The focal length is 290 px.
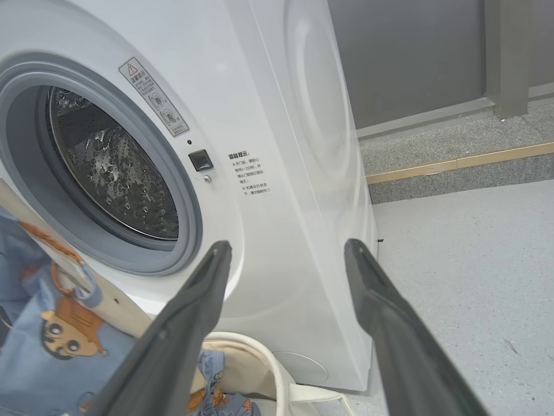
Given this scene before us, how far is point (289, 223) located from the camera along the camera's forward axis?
307 mm

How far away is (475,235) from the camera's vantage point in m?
0.722

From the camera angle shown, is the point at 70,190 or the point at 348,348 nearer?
the point at 348,348

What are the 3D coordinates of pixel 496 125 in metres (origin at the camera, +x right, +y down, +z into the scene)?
(0.725, -0.275, 0.902)

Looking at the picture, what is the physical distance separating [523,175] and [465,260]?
0.382 meters

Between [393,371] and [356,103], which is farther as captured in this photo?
[356,103]

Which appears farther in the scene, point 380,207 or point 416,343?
point 380,207

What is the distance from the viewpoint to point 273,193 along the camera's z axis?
29.1 centimetres

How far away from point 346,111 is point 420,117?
673mm

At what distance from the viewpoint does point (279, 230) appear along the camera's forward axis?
0.317 m

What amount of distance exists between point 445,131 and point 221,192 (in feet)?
3.159

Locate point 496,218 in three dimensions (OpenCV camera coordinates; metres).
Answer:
(0.595, 0.028, 0.745)

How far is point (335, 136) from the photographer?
1.528 feet

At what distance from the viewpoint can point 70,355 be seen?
204mm

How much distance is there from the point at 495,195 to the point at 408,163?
26.7cm

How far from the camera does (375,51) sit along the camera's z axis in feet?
3.357

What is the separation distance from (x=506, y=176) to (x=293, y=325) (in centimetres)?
82.5

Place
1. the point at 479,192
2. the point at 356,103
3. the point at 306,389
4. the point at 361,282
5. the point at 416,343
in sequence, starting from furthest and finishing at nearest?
the point at 356,103
the point at 479,192
the point at 306,389
the point at 361,282
the point at 416,343

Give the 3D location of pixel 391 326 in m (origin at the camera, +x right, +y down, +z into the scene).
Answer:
(0.030, 0.031, 0.073)

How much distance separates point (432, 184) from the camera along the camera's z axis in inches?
35.35

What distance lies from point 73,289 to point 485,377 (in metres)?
0.598

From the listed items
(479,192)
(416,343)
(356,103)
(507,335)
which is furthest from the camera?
(356,103)

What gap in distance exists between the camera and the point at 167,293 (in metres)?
0.510
